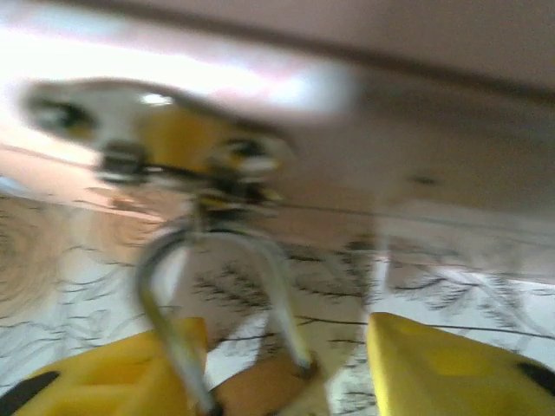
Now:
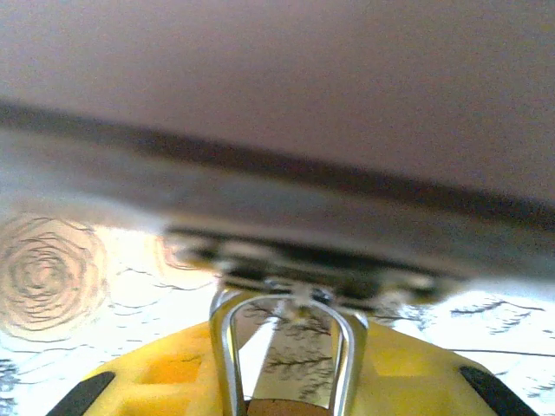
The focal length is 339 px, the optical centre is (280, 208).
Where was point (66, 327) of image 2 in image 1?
[8, 304]
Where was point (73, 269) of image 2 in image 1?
[20, 247]
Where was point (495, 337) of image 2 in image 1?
[435, 312]
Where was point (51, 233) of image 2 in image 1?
[2, 212]
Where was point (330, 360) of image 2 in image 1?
[276, 335]
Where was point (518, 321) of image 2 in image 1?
[456, 296]
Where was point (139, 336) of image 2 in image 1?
[84, 313]
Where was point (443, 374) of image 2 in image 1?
on the gripper
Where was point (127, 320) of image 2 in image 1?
[72, 296]
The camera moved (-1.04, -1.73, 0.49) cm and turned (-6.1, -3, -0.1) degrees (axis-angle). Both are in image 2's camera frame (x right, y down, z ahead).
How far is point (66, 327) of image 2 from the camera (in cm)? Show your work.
Match in image 1: (8, 304)
Lens distortion: small
Corrected for the turn = (8, 304) rotated by (6.1, 3, 0.1) degrees = (42, 263)
Parallax in y = 263 - 327 = -64 px
Pixels from centre = 263 - 208 = 55 px
Depth = (focal length * move down - pixels from centre * move ahead) / parallax = (339 * (-1.73) - 55 * 0.49) / (-64) = (-586.47 - 26.95) / (-64) = -613.42 / (-64) = 9.6 cm
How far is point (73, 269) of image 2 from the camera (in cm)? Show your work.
Match in image 1: (20, 247)
Lens distortion: small
Corrected for the turn = (20, 247) rotated by (6.1, 3, 0.1) degrees = (49, 210)
Parallax in y = 210 - 269 = -59 px
Pixels from centre = 210 - 208 = 2 px
Depth = (focal length * move down - pixels from centre * move ahead) / parallax = (339 * (-1.73) - 2 * 0.49) / (-59) = (-586.47 - 0.98) / (-59) = -587.45 / (-59) = 10.0 cm
